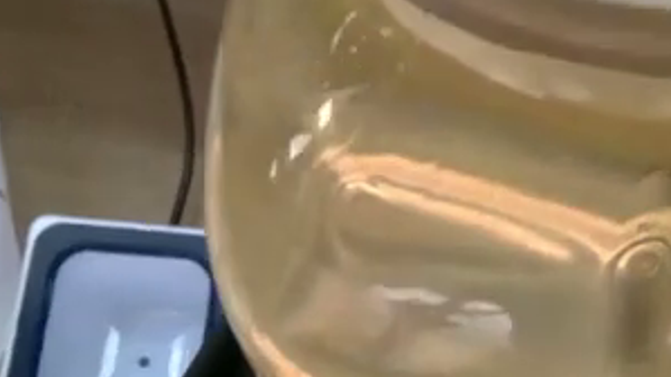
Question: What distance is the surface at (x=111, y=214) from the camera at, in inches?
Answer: 17.5 in

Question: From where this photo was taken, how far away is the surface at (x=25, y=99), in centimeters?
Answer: 47.6 cm

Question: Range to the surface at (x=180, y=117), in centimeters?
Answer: 47.7 cm

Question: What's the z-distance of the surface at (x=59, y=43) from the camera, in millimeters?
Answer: 496 mm

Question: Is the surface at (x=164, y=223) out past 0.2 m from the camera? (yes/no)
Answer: yes

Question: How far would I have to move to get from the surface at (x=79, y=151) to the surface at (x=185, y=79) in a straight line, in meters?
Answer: 0.078 m

